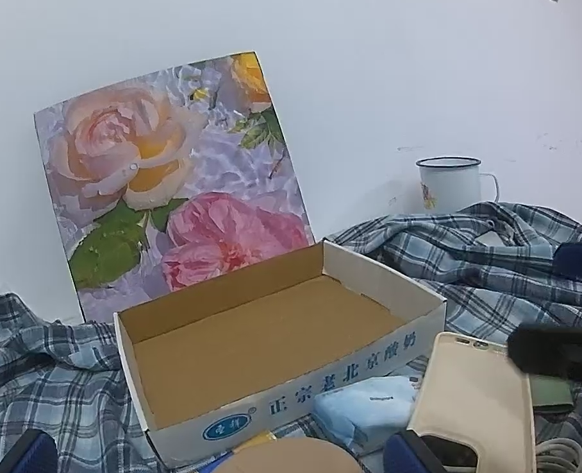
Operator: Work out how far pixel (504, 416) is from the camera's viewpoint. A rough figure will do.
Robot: About 0.19 metres from the camera.
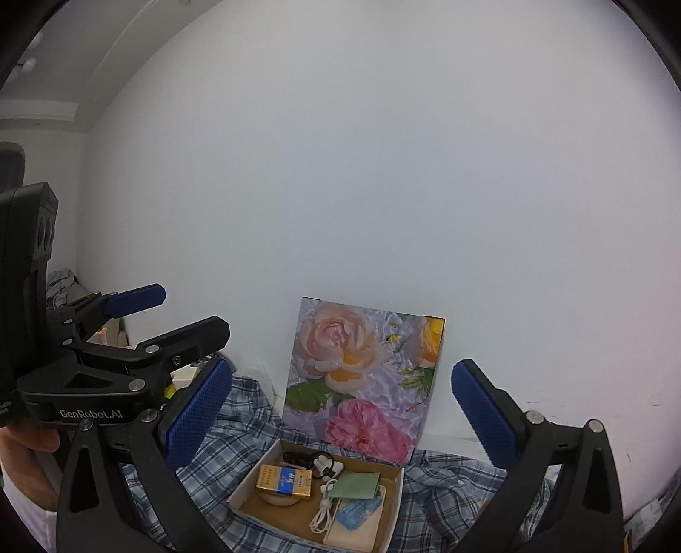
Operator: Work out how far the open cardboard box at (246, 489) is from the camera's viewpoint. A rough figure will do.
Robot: About 0.31 metres from the camera.
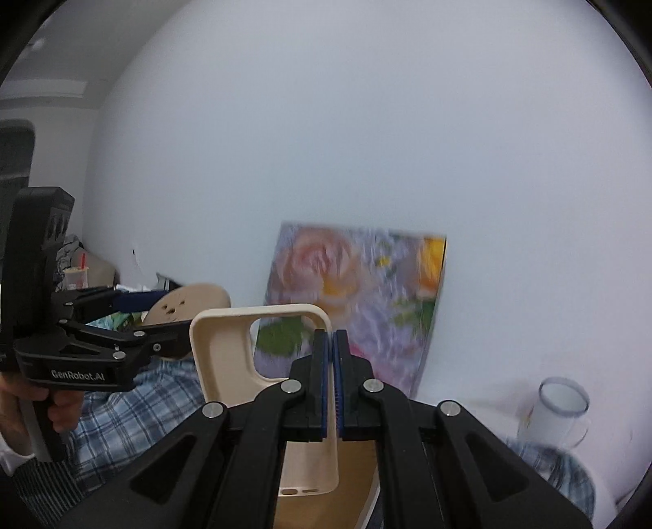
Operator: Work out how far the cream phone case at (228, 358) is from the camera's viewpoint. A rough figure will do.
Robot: About 0.13 metres from the camera.
